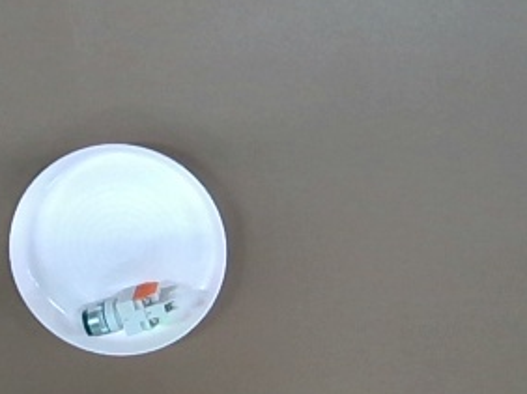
Is the white plate at (116, 217) too wide for the jaws at an opening of 3 inches? Yes or no? Answer: Yes
To sit in the horizontal centre of the image, should the white plate at (116, 217) move right or left? Answer: Right
